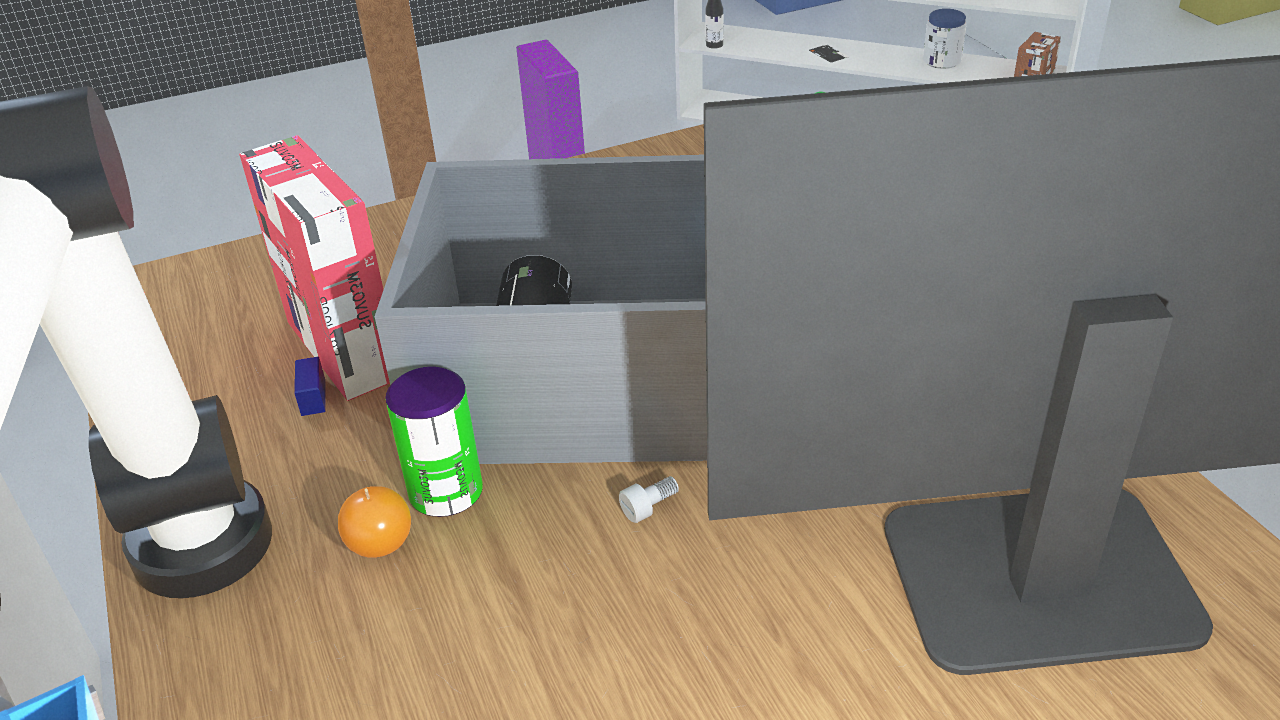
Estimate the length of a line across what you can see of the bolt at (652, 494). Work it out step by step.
True size ≈ 5.3 cm
Opposite edges: (623, 509), (676, 483)
Apparent size = √((676 - 623)² + (509 - 483)²) = 59 px
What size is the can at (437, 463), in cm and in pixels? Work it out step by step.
True size ≈ 13.1 cm
Opposite edges: (421, 368), (447, 515)
Apparent size = √((447 - 421)² + (515 - 368)²) = 149 px
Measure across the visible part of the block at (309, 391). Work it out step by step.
True size ≈ 5.7 cm
Opposite edges: (309, 358), (309, 414)
Apparent size = 414 - 358 = 56 px
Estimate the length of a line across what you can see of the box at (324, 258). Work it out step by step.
True size ≈ 25.8 cm
Opposite edges: (290, 138), (364, 393)
Apparent size = √((364 - 290)² + (393 - 138)²) = 266 px
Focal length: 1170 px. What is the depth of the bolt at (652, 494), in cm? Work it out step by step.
Distance = focal length · true size / apparent size = 1170 · 5.3 / 59 = 105.1 cm
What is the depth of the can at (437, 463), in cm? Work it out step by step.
Distance = focal length · true size / apparent size = 1170 · 13.1 / 149 = 102.9 cm
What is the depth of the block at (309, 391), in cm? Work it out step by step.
Distance = focal length · true size / apparent size = 1170 · 5.7 / 56 = 119.1 cm
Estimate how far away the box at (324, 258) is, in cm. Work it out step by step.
Distance = focal length · true size / apparent size = 1170 · 25.8 / 266 = 113.5 cm
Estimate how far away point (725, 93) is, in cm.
299.5
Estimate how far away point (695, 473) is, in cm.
104.8
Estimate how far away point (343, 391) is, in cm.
114.5
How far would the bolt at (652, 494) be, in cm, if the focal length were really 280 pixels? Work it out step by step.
Distance = focal length · true size / apparent size = 280 · 5.3 / 59 = 25.2 cm
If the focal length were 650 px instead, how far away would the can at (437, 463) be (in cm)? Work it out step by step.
Distance = focal length · true size / apparent size = 650 · 13.1 / 149 = 57.1 cm
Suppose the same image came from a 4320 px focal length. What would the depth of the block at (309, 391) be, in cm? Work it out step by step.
Distance = focal length · true size / apparent size = 4320 · 5.7 / 56 = 439.7 cm
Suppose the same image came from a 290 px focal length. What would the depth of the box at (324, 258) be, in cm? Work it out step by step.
Distance = focal length · true size / apparent size = 290 · 25.8 / 266 = 28.1 cm
